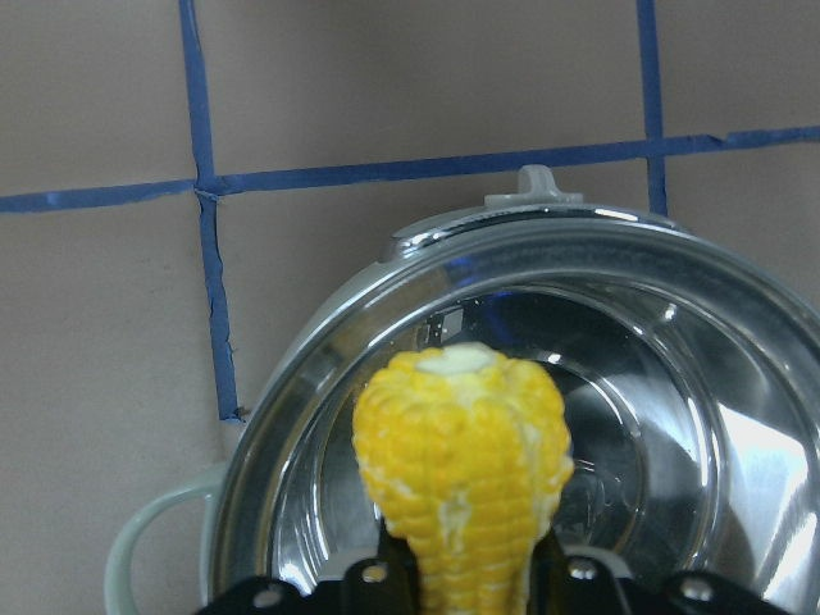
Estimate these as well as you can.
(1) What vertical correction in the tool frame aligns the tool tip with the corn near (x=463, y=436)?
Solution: up: 3.6 cm
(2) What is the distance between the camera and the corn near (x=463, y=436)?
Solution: 12.0 cm
